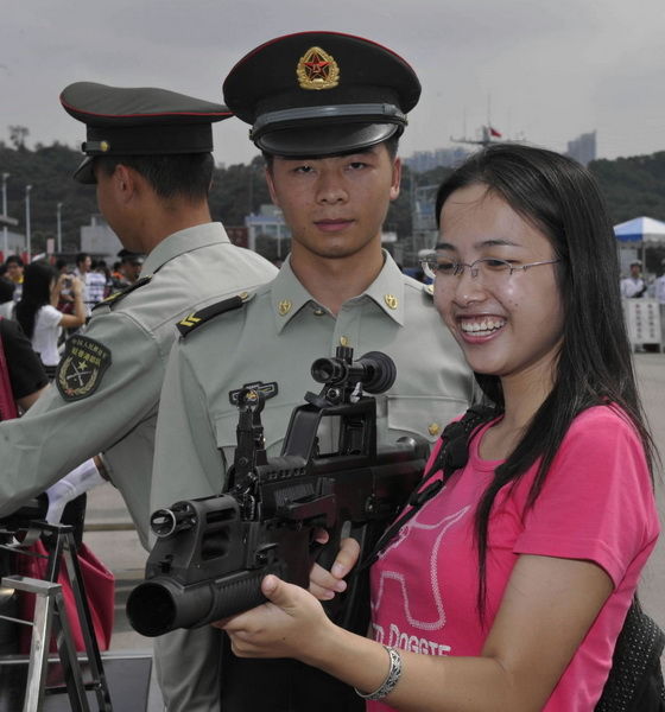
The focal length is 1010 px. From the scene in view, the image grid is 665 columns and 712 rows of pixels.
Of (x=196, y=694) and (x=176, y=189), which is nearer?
(x=196, y=694)

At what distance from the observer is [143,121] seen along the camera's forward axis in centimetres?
288

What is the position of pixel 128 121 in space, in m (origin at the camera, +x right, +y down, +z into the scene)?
(-0.58, -0.67, 2.88)

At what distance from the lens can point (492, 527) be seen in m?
1.54

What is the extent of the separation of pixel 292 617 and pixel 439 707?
26 cm

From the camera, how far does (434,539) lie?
1.62 metres

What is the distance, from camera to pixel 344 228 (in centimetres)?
217

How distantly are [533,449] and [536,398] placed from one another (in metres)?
0.16

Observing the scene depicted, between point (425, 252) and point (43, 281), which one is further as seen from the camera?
point (43, 281)

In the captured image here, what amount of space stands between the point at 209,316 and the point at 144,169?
84 centimetres

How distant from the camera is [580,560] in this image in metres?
1.42

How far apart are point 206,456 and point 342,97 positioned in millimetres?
841

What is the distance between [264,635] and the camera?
136cm

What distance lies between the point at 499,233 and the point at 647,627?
27.1 inches

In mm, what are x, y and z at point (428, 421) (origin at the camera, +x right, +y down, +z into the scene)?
(207, 143, 2191)

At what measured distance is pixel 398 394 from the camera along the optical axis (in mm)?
2197

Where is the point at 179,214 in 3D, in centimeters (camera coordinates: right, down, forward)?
(-43, -40, 288)

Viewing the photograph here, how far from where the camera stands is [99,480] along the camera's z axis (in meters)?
3.17

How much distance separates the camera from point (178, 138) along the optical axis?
2916 millimetres

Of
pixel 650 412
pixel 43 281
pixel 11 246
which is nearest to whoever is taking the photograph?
pixel 43 281

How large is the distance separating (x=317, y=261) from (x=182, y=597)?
1.15 m

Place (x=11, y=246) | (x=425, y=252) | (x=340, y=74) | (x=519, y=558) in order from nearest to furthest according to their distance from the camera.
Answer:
(x=519, y=558), (x=425, y=252), (x=340, y=74), (x=11, y=246)

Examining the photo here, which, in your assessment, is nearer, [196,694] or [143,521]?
[196,694]
